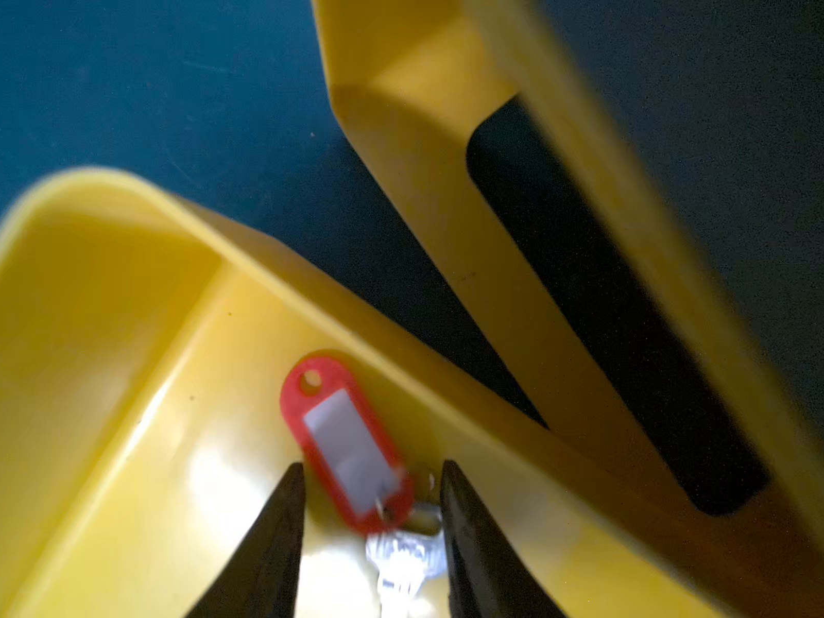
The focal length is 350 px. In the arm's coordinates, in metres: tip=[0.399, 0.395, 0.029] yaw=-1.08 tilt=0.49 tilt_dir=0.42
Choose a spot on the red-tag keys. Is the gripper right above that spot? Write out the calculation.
Red-tag keys: pixel (347, 444)
Spot straight below the gripper: (366, 489)
Gap right in the image ≈ -0.005 m
Gap up in the image ≈ 0.012 m
Image right, in the arm's axes = (cos(yaw), sin(yaw)) = (cos(-1.08), sin(-1.08)) = (0.471, -0.882)
Image up, in the arm's axes = (-sin(yaw), cos(yaw)) = (0.882, 0.471)
Move = gap right × image right + gap up × image up = -0.005 × (0.471, -0.882) + 0.012 × (0.882, 0.471) = (0.008, 0.010) m
Goal = tip + move = (0.399, 0.395) + (0.008, 0.010) = (0.407, 0.405) m
Length of the move = √(0.008² + 0.010²) = 0.013 m
Lined up (within 0.02 m)? 0.013 < 0.02, so yes
